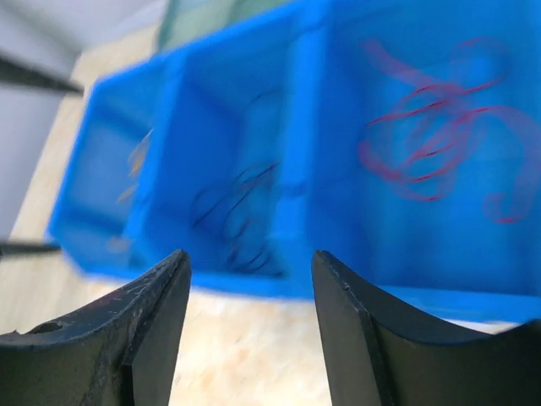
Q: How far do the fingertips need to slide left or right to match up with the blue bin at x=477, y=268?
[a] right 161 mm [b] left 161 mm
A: a
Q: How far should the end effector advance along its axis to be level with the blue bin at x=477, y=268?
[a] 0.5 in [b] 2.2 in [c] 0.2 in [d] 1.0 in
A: b
